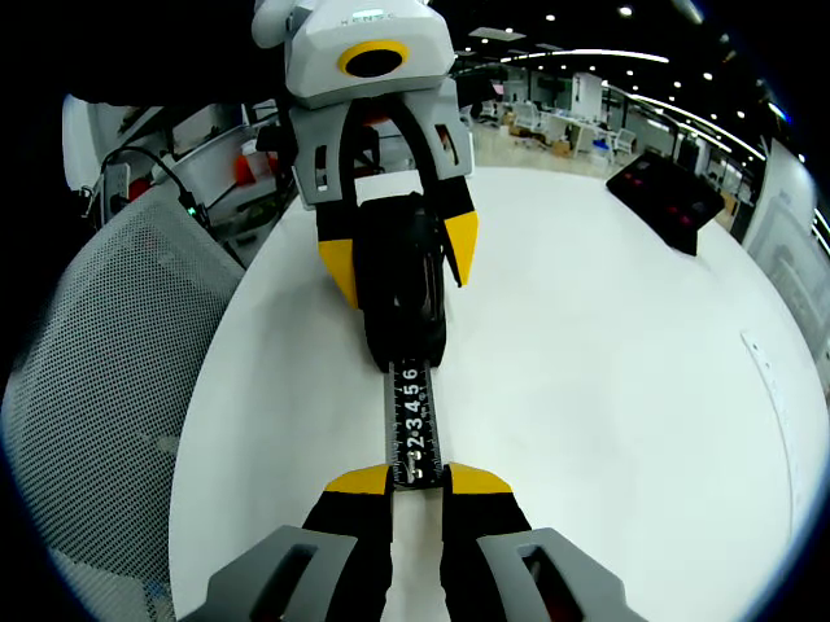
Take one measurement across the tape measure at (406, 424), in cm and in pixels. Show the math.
Real size ≈ 2.4 cm
Endpoints: (388, 427), (434, 421)
Size in the image = √((434 - 388)² + (427 - 421)²) = 46 px
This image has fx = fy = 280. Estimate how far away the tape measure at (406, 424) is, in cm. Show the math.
Distance from the camera = focal length · real size / size in the image = 280 · 2.4 / 46 = 14.6 cm
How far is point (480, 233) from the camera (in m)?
0.28
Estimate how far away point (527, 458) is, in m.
0.13
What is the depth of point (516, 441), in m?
0.13
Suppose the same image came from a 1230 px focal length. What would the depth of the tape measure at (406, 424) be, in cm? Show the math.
Distance from the camera = focal length · real size / size in the image = 1230 · 2.4 / 46 = 64.2 cm
